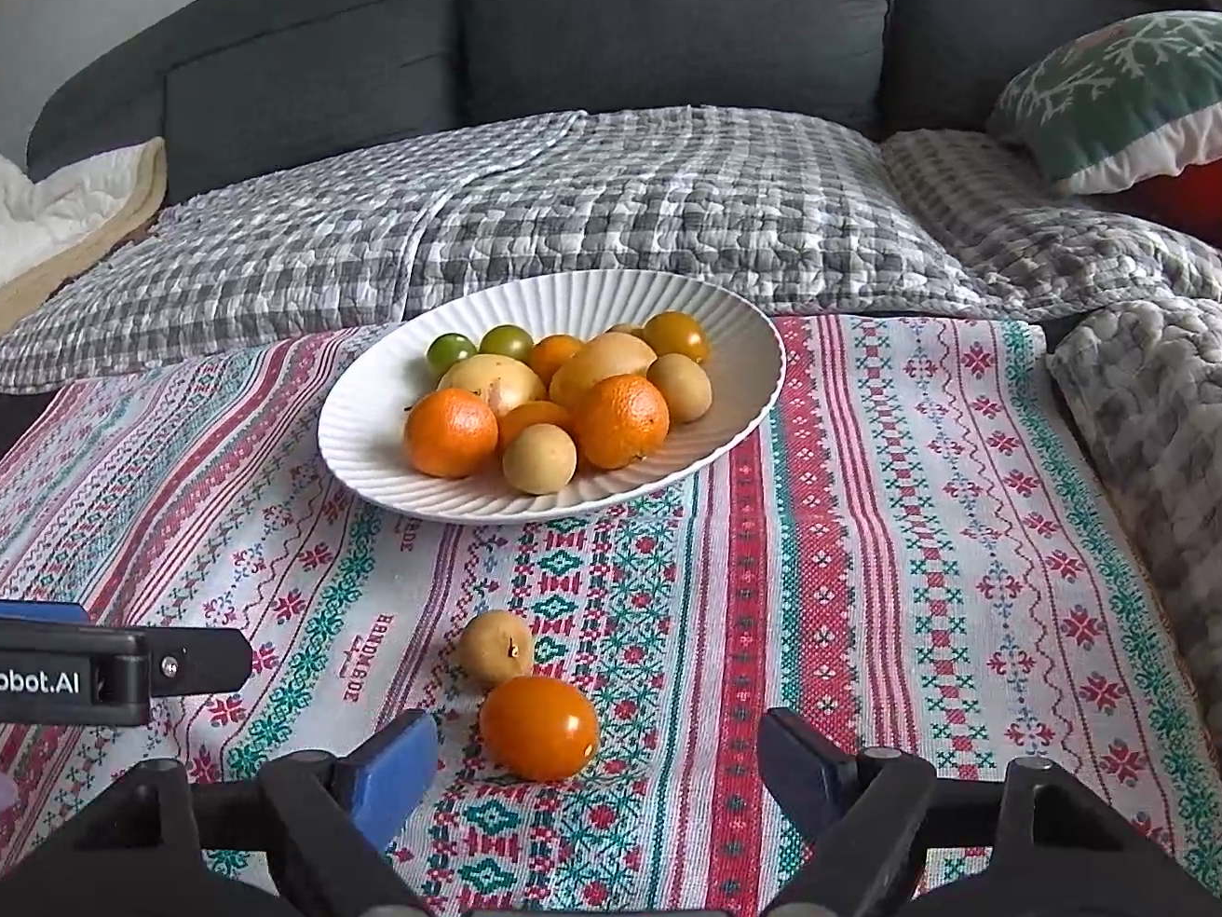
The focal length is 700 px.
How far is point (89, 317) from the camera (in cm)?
52.4
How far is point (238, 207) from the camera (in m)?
0.718
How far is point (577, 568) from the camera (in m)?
0.254
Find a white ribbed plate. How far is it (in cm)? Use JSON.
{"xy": [360, 424], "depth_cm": 30.3}
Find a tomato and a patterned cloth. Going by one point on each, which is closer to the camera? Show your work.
Tomato: at (536, 723), depth ≈ 18.9 cm
Patterned cloth: at (909, 563), depth ≈ 22.9 cm
Comparison: 18.9 < 22.9
Closer: tomato
